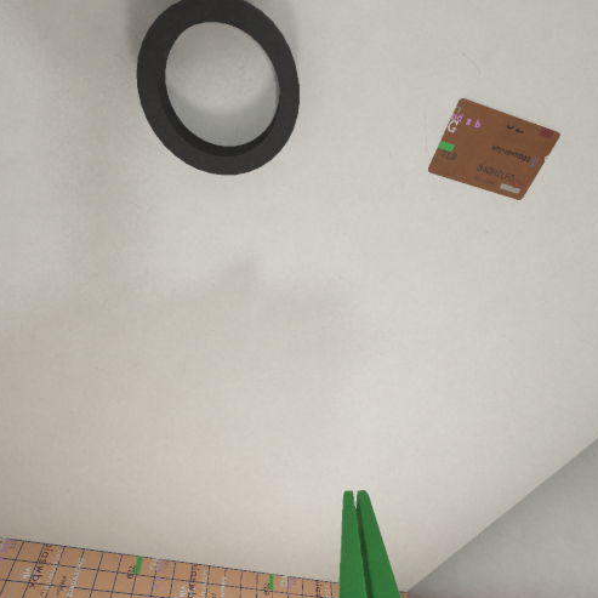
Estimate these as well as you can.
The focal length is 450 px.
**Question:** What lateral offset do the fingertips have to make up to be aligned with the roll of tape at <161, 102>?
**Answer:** Should be 10 centimetres to the left.

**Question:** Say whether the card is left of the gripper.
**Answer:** Nope

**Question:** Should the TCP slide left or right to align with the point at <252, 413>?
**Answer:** Pretty sure it's left.

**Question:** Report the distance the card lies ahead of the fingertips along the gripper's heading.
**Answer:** It's 30 centimetres.

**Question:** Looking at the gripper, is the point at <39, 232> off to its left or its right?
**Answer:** It's left for the point at <39, 232>.

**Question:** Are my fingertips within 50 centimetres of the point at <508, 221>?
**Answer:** Yep

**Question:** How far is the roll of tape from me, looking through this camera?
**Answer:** It's 29 centimetres away.

